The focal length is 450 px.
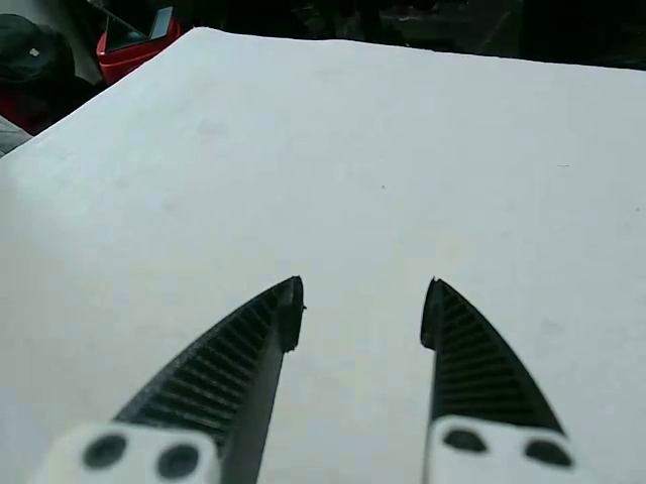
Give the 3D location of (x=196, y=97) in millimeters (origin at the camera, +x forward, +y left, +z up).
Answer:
(481, 141, 153)

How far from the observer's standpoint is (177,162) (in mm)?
396

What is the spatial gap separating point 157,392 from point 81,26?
194.3 cm

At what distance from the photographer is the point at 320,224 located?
1.004 ft

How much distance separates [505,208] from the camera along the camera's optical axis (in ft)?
0.928

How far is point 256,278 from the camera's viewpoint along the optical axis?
28.3 cm

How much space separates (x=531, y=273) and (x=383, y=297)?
8.0 cm

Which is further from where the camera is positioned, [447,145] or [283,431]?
[447,145]

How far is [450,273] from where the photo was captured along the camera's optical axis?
0.841 ft

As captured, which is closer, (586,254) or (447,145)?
(586,254)

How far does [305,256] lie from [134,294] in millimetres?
112

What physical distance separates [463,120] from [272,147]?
0.157m

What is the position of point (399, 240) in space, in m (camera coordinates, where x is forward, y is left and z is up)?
(0.281, -0.043, 0.001)

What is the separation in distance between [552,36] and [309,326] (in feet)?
3.606

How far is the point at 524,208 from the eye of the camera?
0.280m

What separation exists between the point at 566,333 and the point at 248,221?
0.683ft

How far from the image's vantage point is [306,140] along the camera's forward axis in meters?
0.381

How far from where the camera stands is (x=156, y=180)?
0.382 meters

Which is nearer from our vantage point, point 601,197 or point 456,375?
point 456,375

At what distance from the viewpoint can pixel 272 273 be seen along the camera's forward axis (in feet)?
0.929

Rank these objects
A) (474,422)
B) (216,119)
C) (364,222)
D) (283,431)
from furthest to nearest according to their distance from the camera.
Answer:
(216,119) → (364,222) → (283,431) → (474,422)

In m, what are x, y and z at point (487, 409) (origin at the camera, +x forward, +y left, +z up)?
(0.086, -0.029, -0.032)

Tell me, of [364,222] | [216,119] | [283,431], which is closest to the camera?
[283,431]
